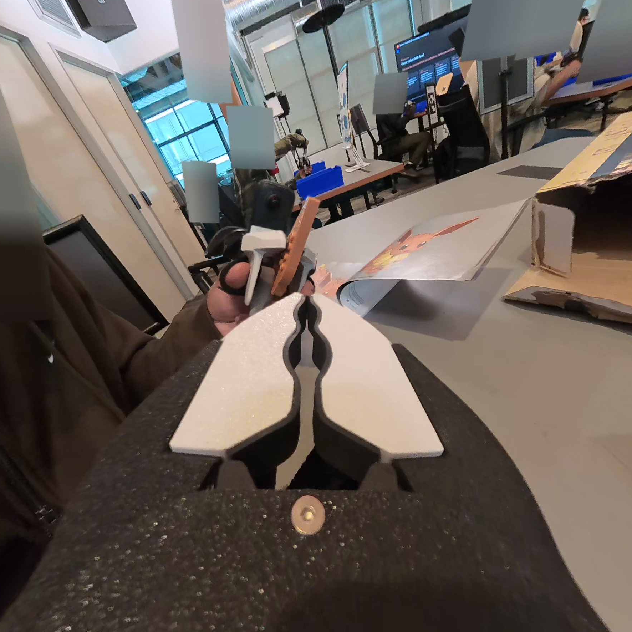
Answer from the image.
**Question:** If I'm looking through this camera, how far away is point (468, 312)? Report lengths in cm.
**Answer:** It's 28.4 cm away.

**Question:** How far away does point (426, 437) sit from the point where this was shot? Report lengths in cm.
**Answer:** Roughly 6.8 cm.

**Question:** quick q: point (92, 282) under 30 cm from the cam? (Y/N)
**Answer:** N

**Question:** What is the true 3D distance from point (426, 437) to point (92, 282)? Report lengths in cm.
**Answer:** Around 78.7 cm, point to point.

